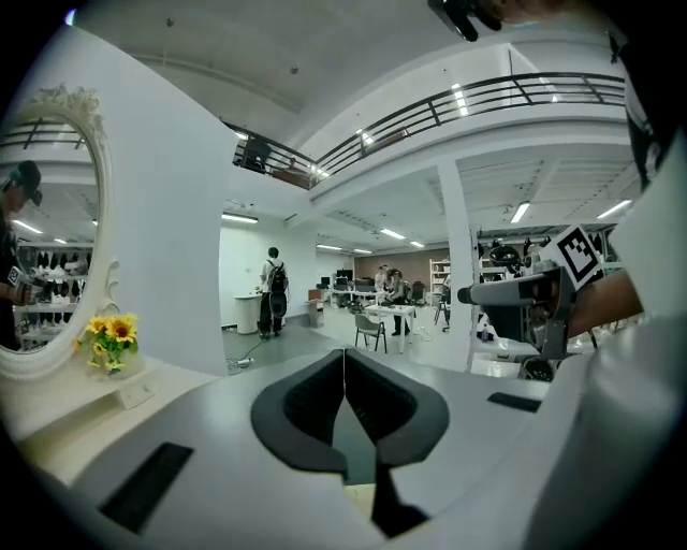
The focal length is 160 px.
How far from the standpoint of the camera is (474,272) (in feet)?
4.490

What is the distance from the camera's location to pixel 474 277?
4.490 ft

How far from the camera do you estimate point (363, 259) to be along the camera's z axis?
20.683ft

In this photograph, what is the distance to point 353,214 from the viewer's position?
12.329 ft

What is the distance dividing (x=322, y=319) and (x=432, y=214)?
3882 millimetres

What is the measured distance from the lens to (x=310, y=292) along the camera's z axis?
14.773ft

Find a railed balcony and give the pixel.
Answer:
(472,102)

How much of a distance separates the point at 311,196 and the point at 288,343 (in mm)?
2703

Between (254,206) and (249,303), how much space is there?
1.926 meters

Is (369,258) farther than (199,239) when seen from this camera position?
Yes

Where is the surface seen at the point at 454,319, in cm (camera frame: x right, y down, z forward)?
(116.4, 47.6, 143.7)

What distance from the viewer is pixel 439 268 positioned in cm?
543.2

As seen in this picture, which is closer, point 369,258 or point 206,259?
point 206,259

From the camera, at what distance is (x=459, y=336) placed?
138.6cm

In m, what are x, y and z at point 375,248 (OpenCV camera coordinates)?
(1.191, -0.879, 5.621)

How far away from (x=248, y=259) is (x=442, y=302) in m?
5.187

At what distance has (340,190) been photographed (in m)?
2.500

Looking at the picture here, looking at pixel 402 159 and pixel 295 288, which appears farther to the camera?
pixel 295 288
